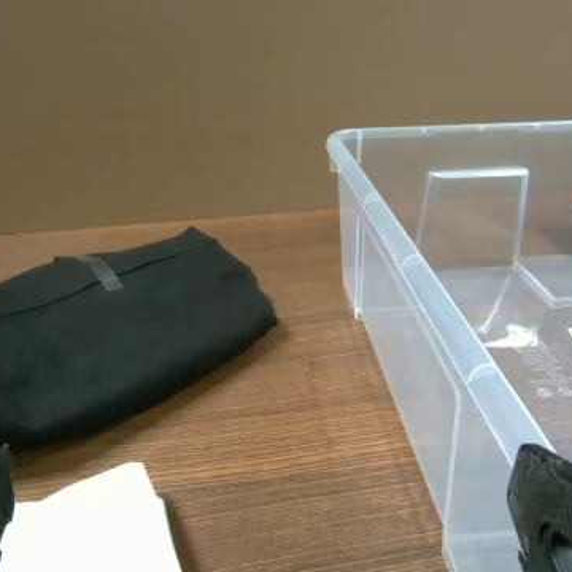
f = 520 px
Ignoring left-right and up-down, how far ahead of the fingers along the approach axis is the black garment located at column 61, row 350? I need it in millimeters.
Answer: 219 millimeters
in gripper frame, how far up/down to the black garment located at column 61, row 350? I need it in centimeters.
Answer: Down: 11.7 centimeters
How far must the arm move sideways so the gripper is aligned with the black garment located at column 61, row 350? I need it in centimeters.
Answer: Left: 13.6 centimeters
